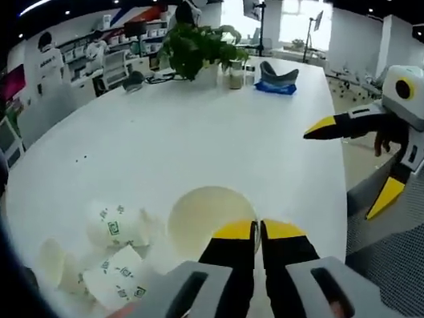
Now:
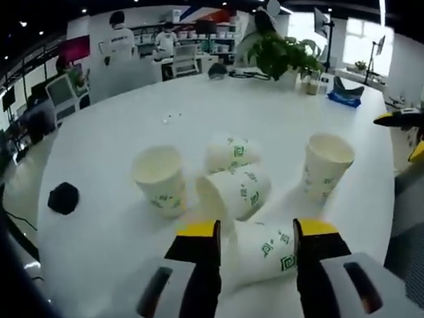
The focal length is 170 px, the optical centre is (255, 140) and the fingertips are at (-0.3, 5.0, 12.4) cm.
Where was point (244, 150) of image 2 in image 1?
[118, 226]
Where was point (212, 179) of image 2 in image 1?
[87, 282]
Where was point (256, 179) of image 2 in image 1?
[132, 274]
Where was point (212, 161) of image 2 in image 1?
[96, 241]
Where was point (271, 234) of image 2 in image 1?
out of view
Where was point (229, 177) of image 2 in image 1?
[103, 277]
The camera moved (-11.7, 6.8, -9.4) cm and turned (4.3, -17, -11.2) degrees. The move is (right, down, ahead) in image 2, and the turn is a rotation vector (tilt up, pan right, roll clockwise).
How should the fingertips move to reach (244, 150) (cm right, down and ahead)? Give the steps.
Same point in image 1: (118, 226)
Lens distortion: too large to triangulate
Estimated depth: about 26.3 cm
Right of the camera = (x - centre x) * depth / focal length = (244 - 255) * 26.3 / 170 = -1.7 cm
Down from the camera = (y - centre y) * depth / focal length = (150 - 140) * 26.3 / 170 = 1.5 cm
From the fingertips = (right, down, depth) - fingertips = (-1.7, 1.5, 26.3) - (-0.3, 5.0, 12.4) = (-1.4, -3.5, 13.9) cm
Between the fingers? no
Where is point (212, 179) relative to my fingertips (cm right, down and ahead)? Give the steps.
Same point in image 1: (87, 282)
Lens distortion: too large to triangulate
Estimated depth: about 18.3 cm
Right of the camera: about -4.8 cm
Down from the camera: about 4.4 cm
From the fingertips = (right, down, depth) - fingertips = (-4.8, 4.4, 18.3) - (-0.3, 5.0, 12.4) = (-4.5, -0.6, 5.9) cm
Between the fingers? no
